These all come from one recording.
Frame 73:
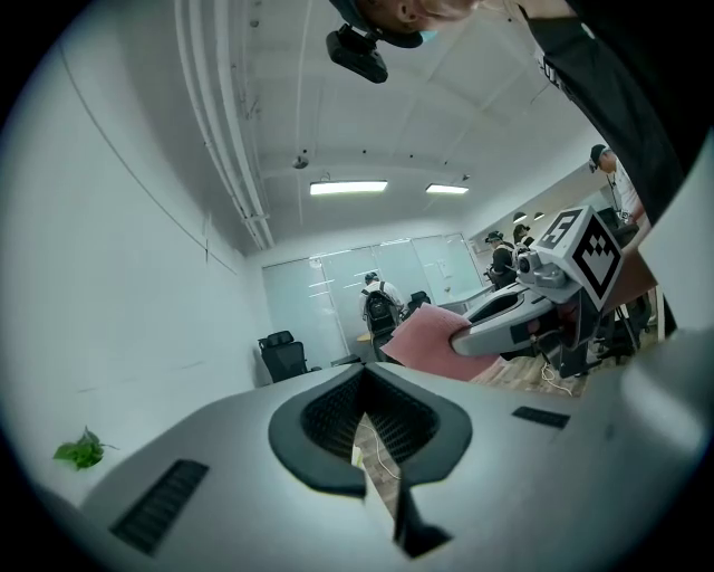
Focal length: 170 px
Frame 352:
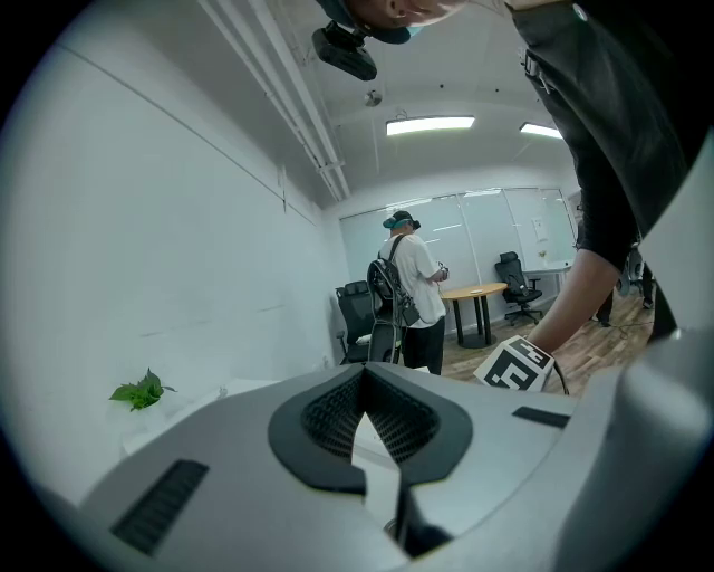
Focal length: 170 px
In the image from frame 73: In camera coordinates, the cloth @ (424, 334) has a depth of 17 centimetres.
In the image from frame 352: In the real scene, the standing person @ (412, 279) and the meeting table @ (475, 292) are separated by 147 centimetres, point to point.
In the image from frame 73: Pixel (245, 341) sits 195 centimetres from the camera.
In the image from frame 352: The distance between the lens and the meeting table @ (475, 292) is 200 centimetres.
